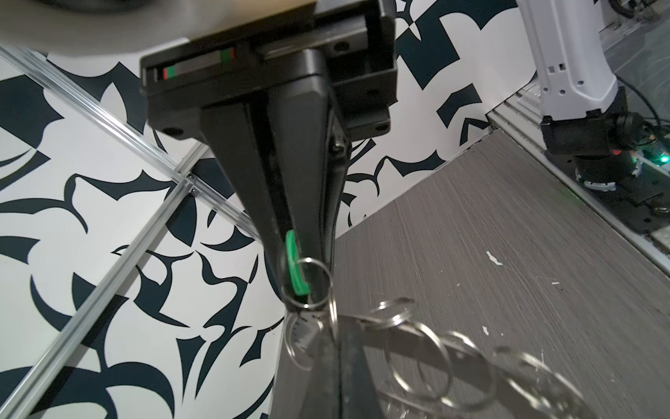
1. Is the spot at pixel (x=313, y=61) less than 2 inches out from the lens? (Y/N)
N
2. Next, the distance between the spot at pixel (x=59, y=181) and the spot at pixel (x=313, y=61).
28.3 inches
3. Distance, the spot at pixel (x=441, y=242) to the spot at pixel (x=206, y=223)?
24.7 inches
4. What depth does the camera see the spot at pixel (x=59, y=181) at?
21.4 inches
